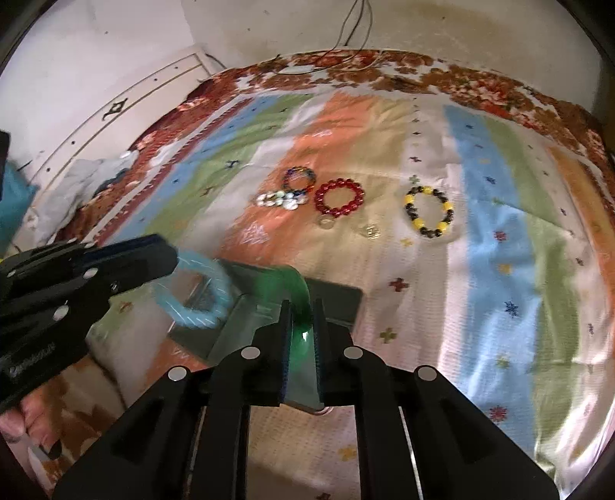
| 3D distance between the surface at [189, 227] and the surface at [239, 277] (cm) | 19 |
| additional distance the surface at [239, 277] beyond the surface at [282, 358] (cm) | 14 |
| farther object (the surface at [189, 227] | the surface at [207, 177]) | surface at [207, 177] |
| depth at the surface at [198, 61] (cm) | 88 |
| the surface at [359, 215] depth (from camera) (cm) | 30 |
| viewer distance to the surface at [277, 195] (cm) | 35 |
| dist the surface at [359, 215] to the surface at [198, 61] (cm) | 132 |
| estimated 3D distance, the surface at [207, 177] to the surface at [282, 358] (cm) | 43 |
